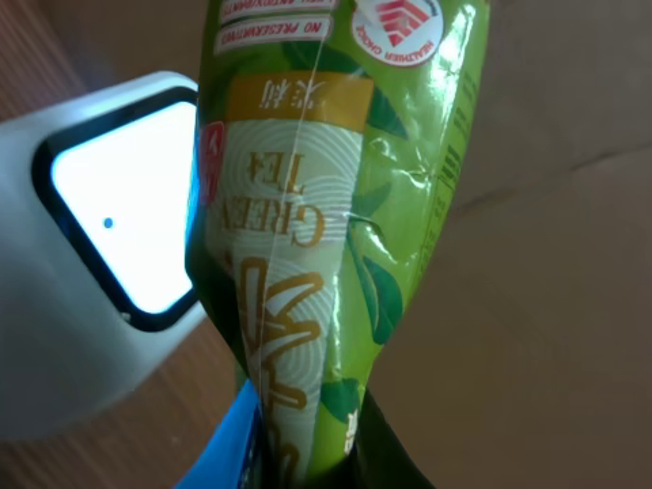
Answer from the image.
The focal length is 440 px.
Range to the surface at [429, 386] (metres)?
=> 0.310
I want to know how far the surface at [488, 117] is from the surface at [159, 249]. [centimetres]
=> 18.2
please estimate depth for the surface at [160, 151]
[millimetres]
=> 159
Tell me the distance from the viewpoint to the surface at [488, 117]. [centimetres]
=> 23.8
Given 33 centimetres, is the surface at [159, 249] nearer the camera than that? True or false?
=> True
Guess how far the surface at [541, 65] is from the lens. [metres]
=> 0.226
